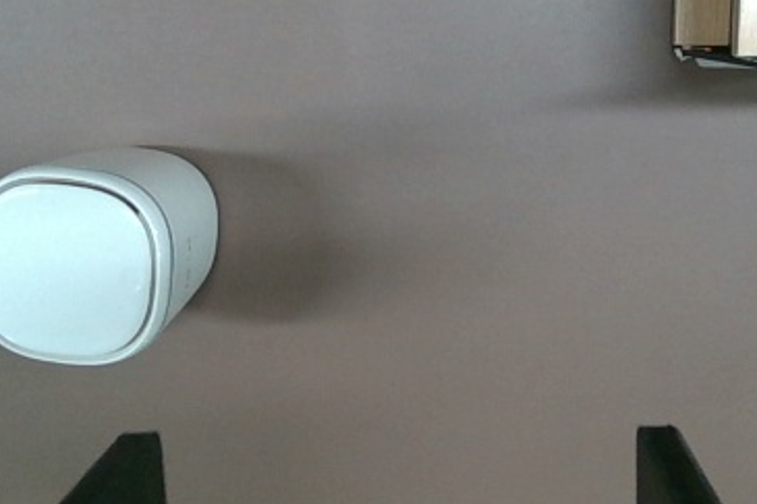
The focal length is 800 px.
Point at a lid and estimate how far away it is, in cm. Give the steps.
Position in the image: (65, 258)
Endpoints: (57, 359), (68, 183)
Span in the image = √((68 − 57)² + (359 − 183)²) = 176 px
Real span ≈ 11.6 cm
Distance from the camera = focal length × real span / span in the image = 800 × 11.6 / 176 = 52.7 cm
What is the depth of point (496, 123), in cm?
62.8
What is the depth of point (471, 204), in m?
0.638
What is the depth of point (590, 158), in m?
0.630
